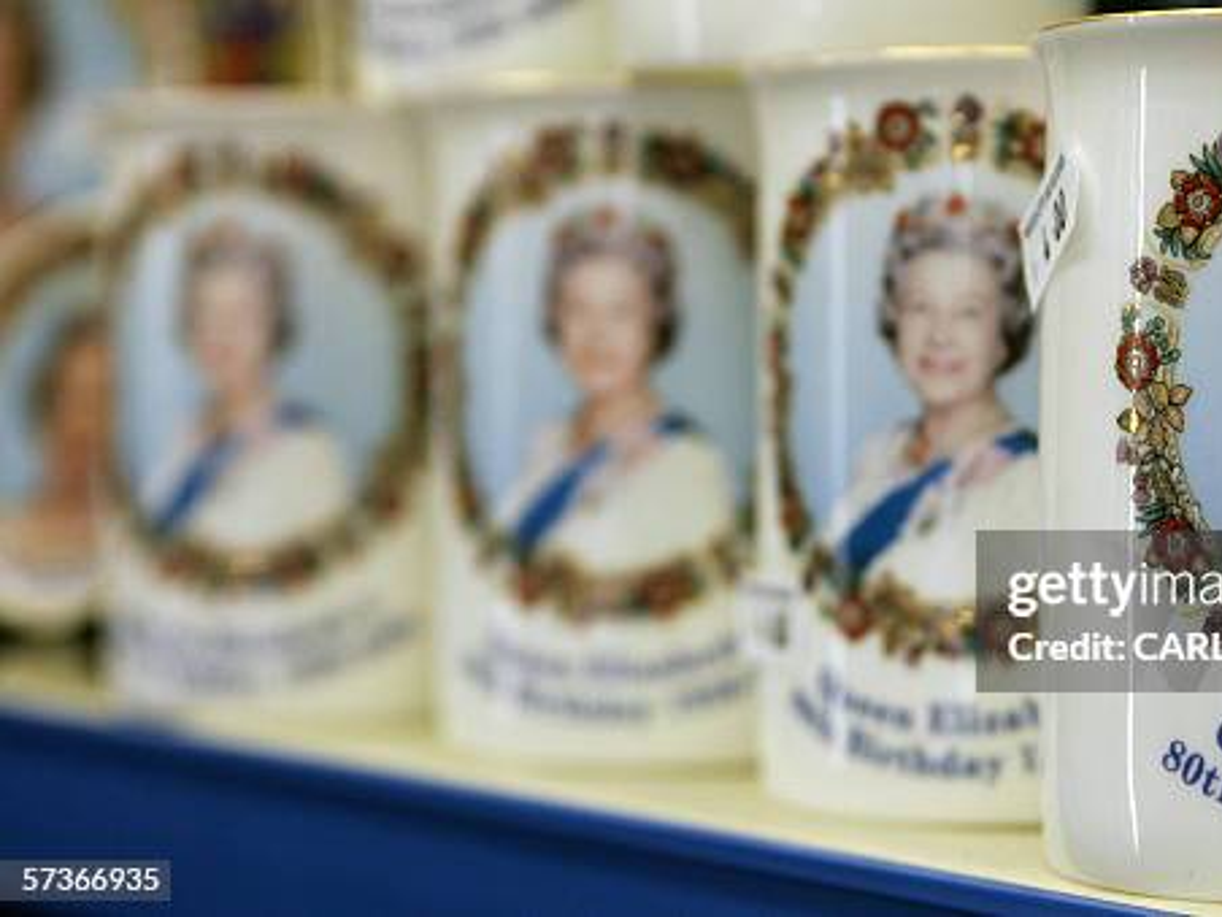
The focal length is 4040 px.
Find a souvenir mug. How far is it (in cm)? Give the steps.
Position in the image: (893, 426)
Opposite edges: (888, 815), (898, 52)
Apparent size = √((898 - 888)² + (815 - 52)²) = 763 px
Actual size ≈ 9.9 cm
Distance from the camera = focal length · actual size / apparent size = 4040 · 9.9 / 763 = 52.4 cm
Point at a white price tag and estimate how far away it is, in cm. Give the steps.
Position in the image: (1050, 225)
Opposite edges: (1028, 307), (1066, 152)
Apparent size = √((1066 - 1028)² + (307 - 152)²) = 160 px
Actual size ≈ 1.9 cm
Distance from the camera = focal length · actual size / apparent size = 4040 · 1.9 / 160 = 48.0 cm
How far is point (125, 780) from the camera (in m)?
0.634
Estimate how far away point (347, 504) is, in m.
0.634
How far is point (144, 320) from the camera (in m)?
0.644
